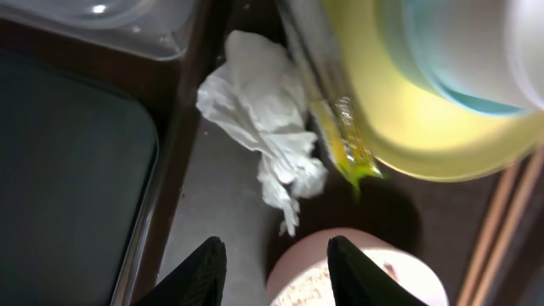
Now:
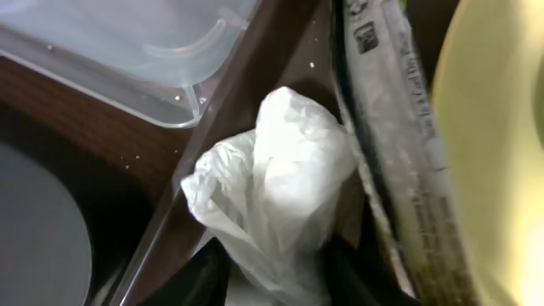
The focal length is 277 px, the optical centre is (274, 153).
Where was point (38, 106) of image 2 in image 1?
[56, 59]
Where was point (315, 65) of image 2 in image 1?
[250, 5]
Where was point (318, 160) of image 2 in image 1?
[260, 66]
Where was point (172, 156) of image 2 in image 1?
[167, 81]
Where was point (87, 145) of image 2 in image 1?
[103, 82]
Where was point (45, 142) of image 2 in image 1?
[70, 85]
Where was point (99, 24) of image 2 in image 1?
out of view
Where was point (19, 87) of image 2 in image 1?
[36, 45]
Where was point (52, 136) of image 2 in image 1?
[74, 80]
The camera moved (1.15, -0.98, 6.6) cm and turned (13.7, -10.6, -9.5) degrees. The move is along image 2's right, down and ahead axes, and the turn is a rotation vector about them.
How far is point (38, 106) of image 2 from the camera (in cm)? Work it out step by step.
Match in image 1: (56, 59)
Lens distortion: small
Corrected for the turn = (56, 59) rotated by (-13.7, 10.6, 9.5) degrees = (148, 110)
Disparity in x = 148 - 38 = 110 px
Pixels from centre = 148 - 274 = -126 px
Depth = (focal length · move right - pixels from centre · move ahead) / disparity = (277 · 1.15 - (-126) · 6.6) / 110 = (318.55 - (-831.6)) / 110 = 1150.15 / 110 = 10.5 cm
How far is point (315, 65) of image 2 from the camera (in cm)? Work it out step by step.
Match in image 1: (250, 5)
Lens distortion: small
Corrected for the turn = (250, 5) rotated by (-13.7, 10.6, 9.5) degrees = (319, 83)
Disparity in y = 83 - 65 = 18 px
Pixels from centre = 83 - 153 = -70 px
Depth = (focal length · move down - pixels from centre · move ahead) / disparity = (277 · (-0.98) - (-70) · 6.6) / 18 = (-271.46 - (-462)) / 18 = 190.54 / 18 = 10.6 cm
